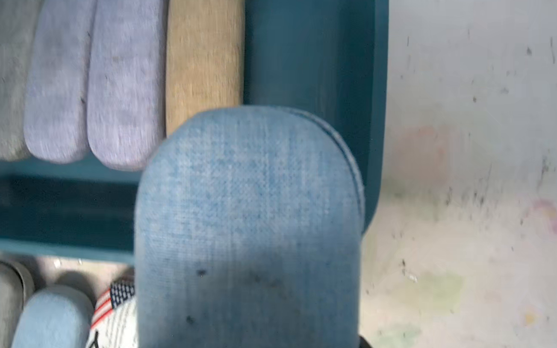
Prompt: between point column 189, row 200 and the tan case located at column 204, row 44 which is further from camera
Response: tan case located at column 204, row 44

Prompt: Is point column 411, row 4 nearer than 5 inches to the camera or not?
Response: No

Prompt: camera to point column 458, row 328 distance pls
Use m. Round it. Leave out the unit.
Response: 0.23

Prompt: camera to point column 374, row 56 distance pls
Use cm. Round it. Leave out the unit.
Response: 17

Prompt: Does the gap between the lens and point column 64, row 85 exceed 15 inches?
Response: No

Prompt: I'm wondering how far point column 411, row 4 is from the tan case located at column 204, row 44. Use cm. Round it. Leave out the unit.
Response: 17

